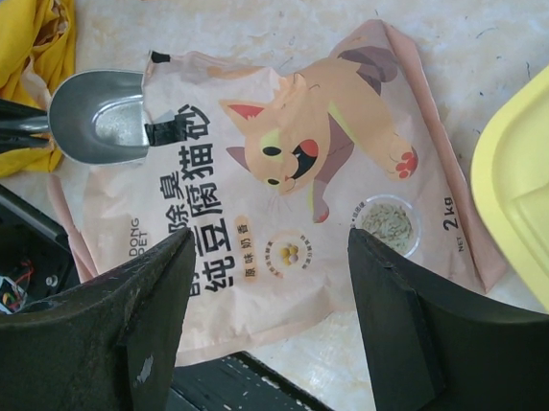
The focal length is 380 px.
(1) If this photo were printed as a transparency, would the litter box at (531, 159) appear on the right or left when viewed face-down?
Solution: left
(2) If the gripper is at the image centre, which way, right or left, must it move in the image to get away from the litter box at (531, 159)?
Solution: left
